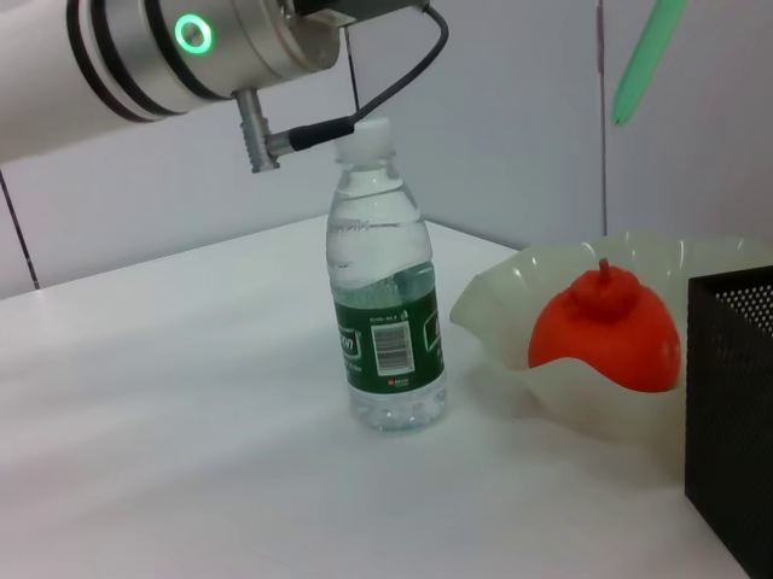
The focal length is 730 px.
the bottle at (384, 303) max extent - 7.0 in.
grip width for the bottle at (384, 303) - 2.3 in.
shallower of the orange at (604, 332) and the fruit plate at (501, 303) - The orange.
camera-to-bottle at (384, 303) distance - 15.6 in.
